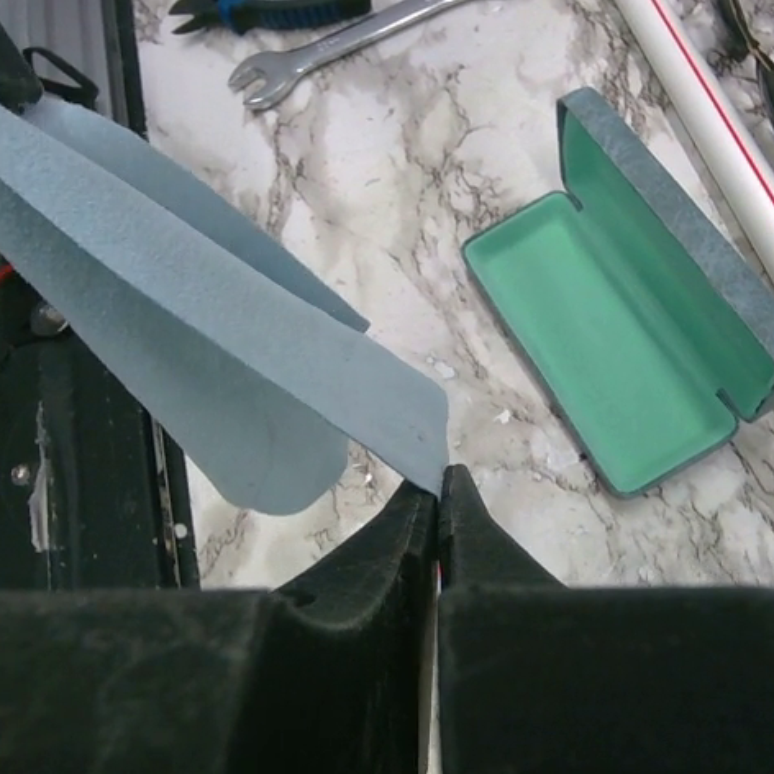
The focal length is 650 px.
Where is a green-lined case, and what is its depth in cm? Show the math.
Pixel: (655, 336)
Opposite edges: (543, 197), (728, 438)
Size in pixels = √((728 - 543)² + (438 - 197)²) = 304 px
True size ≈ 15.9 cm
Depth = focal length · true size / size in pixels = 650 · 15.9 / 304 = 34.0 cm
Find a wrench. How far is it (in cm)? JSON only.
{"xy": [279, 69], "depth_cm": 43.3}
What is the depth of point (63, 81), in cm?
45.4
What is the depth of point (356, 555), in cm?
9.1
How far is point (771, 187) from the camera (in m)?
0.312
